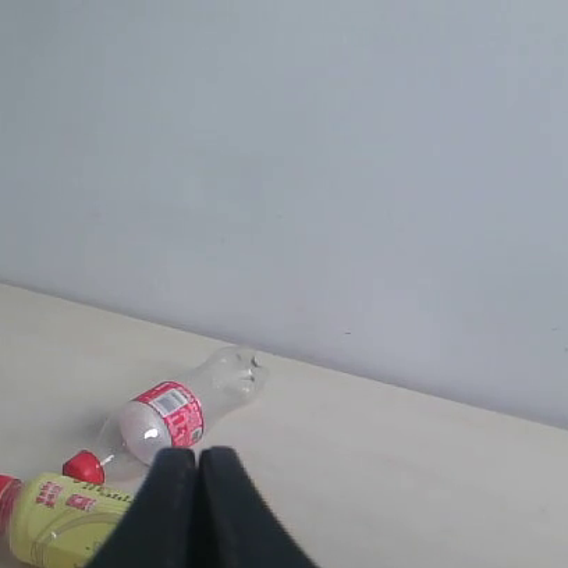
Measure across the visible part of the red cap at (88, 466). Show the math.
Physical size ~ 3.0 cm
Edges: (67, 461), (104, 470)
Size in pixels = sqrt((104 - 67)**2 + (470 - 461)**2) = 38 px
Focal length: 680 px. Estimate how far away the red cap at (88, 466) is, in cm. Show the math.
Depth = focal length * physical size / size in pixels = 680 * 3.0 / 38 = 53.7 cm
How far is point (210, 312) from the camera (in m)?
0.845
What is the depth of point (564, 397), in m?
0.719
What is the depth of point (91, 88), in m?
0.778
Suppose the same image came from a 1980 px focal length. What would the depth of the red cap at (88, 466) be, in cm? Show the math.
Depth = focal length * physical size / size in pixels = 1980 * 3.0 / 38 = 156.3 cm
